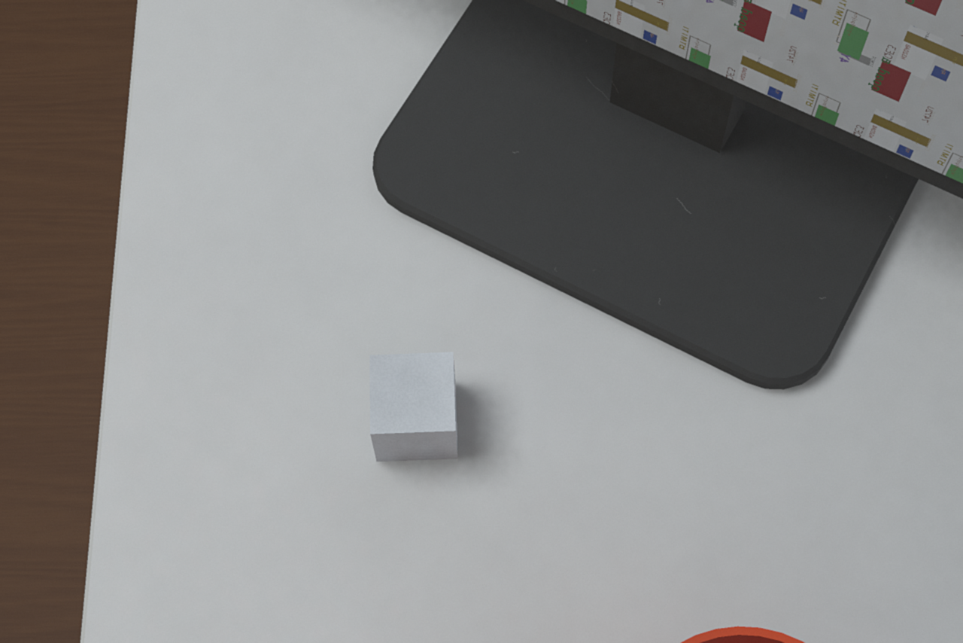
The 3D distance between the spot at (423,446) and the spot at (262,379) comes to 8.1 centimeters.
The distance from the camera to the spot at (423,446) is 64.4 centimeters.
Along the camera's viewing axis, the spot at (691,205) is 69.5 centimeters out.
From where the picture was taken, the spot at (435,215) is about 69.5 centimeters away.
